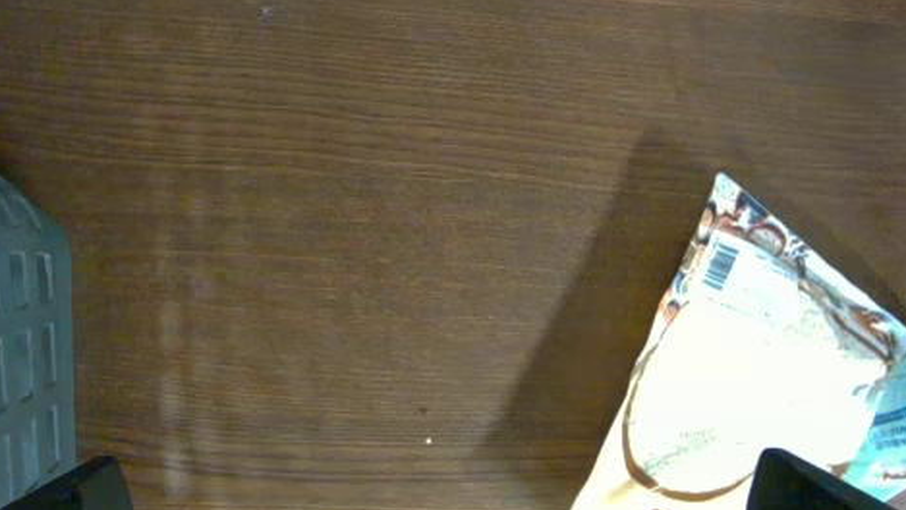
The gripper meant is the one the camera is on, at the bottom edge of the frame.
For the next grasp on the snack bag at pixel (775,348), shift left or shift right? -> right
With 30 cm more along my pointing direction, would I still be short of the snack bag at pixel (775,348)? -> No
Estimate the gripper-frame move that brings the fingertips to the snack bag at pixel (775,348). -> 16.7 cm to the right, 10.4 cm down, 19.5 cm forward
